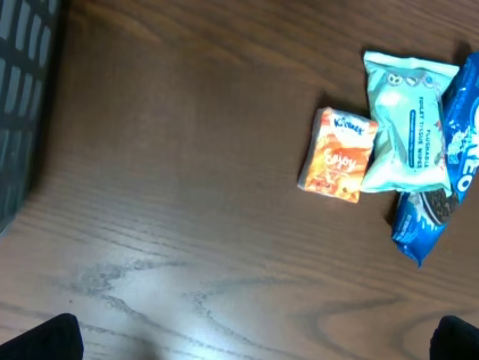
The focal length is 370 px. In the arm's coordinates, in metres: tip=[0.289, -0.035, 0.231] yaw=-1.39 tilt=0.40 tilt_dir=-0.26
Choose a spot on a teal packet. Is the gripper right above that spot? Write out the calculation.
Teal packet: at (409, 81)
Going straight down, the gripper lands at: (205, 216)
Offset right in the picture ≈ 0.168 m
Offset up in the picture ≈ 0.119 m
Picture right, in the arm's axes = (cos(yaw), sin(yaw)) = (cos(-1.39), sin(-1.39)) = (0.180, -0.984)
Picture up, in the arm's axes = (-sin(yaw), cos(yaw)) = (0.984, 0.180)
Move = offset right * picture right + offset up * picture up = 0.168 * (0.180, -0.984) + 0.119 * (0.984, 0.180) = (0.147, -0.144) m
Target = tip + move = (0.289, -0.035) + (0.147, -0.144) = (0.436, -0.179) m
Distance to move = sqrt(0.147^2 + (-0.144)^2) = 0.206 m
Lined up (within 0.02 m)? 0.206 >= 0.02, so no
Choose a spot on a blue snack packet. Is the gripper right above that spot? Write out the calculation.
Blue snack packet: at (472, 98)
Going straight down, the gripper lands at: (205, 216)
Offset right in the picture ≈ 0.232 m
Offset up in the picture ≈ 0.108 m
Picture right, in the arm's axes = (cos(yaw), sin(yaw)) = (cos(-1.39), sin(-1.39)) = (0.180, -0.984)
Picture up, in the arm's axes = (-sin(yaw), cos(yaw)) = (0.984, 0.180)
Move = offset right * picture right + offset up * picture up = 0.232 * (0.180, -0.984) + 0.108 * (0.984, 0.180) = (0.148, -0.209) m
Target = tip + move = (0.289, -0.035) + (0.148, -0.209) = (0.437, -0.244) m
Distance to move = sqrt(0.148^2 + (-0.209)^2) = 0.256 m
Lined up (within 0.02 m)? 0.256 >= 0.02, so no
